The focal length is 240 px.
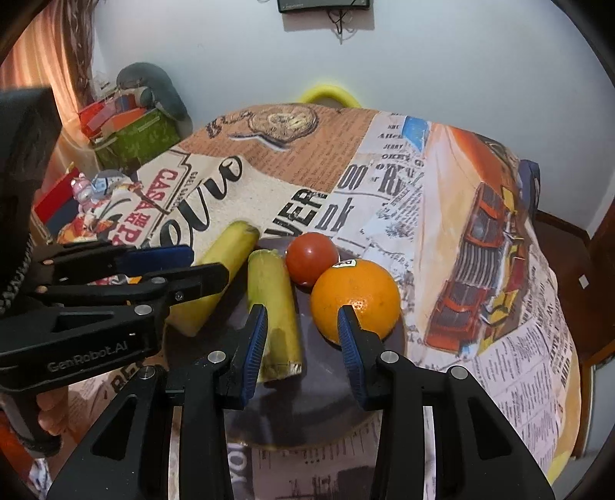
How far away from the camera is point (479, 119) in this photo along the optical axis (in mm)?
770

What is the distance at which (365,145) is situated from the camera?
35.3 centimetres

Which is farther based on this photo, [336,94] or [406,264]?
[336,94]

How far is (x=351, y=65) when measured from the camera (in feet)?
2.68

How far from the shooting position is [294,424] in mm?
128

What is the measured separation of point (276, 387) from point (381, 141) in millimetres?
377

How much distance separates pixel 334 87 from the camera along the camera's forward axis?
91.6 centimetres

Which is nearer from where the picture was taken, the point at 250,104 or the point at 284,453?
the point at 284,453

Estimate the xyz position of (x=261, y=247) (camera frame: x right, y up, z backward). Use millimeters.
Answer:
(-39, 7, -234)

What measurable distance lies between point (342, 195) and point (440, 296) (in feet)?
0.56

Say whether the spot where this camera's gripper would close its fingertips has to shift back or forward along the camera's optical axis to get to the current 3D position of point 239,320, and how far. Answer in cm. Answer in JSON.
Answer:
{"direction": "forward", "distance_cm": 6.5}

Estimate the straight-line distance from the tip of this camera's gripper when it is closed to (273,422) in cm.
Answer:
7.8

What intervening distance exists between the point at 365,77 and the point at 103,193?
44.54 inches

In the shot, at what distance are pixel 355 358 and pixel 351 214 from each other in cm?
21.3

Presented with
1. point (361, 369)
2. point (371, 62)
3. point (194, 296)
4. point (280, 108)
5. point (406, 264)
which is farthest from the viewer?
point (371, 62)

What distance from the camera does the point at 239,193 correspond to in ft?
1.02

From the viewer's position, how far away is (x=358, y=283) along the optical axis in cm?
15.6

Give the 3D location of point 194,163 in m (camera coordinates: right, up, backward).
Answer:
(-0.182, 0.156, -0.358)

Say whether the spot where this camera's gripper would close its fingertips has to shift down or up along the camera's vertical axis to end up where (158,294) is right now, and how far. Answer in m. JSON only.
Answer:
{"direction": "up", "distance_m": 0.020}

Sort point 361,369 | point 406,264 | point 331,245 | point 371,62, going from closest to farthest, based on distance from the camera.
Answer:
point 361,369, point 331,245, point 406,264, point 371,62

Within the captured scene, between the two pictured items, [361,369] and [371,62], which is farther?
[371,62]

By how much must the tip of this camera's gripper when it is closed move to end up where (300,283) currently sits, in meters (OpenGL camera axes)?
(-0.001, 0.012, -0.075)

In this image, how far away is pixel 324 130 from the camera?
38.1 centimetres

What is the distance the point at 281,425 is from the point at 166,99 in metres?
1.58

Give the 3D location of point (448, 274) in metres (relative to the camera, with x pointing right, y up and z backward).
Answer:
(0.148, -0.020, -0.204)

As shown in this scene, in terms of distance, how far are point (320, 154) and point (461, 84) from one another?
39.38 inches

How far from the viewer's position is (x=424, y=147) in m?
0.31
